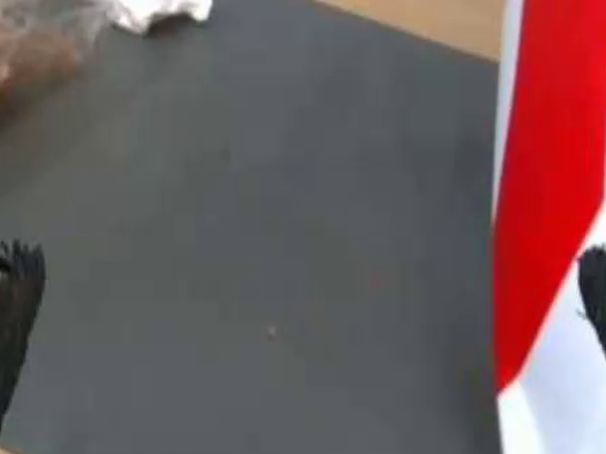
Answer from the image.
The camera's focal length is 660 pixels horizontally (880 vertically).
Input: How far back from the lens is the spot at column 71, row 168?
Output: 30.1 centimeters.
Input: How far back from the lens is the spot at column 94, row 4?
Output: 36.0 centimeters.
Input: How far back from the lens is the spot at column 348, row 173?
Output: 35.6 centimeters.
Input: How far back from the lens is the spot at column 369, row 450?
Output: 22.9 centimeters.
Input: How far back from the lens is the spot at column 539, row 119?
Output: 19.4 centimeters.
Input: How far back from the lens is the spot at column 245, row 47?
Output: 43.5 centimeters.
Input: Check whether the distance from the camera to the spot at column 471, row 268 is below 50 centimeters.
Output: Yes.
